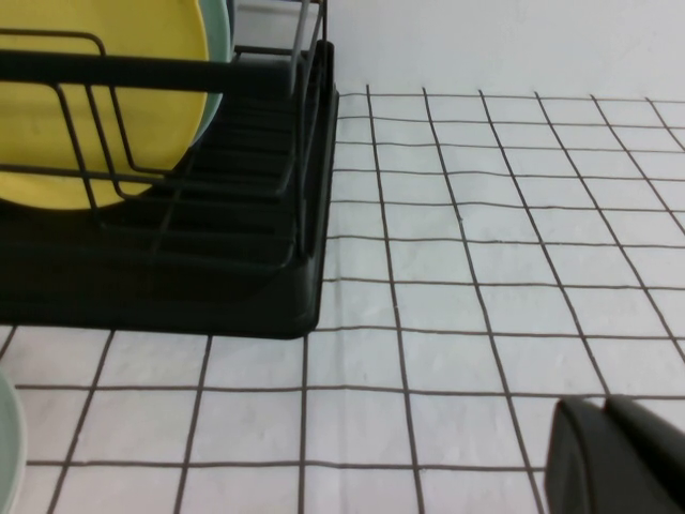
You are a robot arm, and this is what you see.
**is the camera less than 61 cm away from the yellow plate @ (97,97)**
Yes

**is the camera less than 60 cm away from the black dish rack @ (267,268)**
Yes

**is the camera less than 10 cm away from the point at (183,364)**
No

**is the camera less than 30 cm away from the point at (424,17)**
No

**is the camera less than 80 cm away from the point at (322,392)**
Yes

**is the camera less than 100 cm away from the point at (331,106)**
Yes

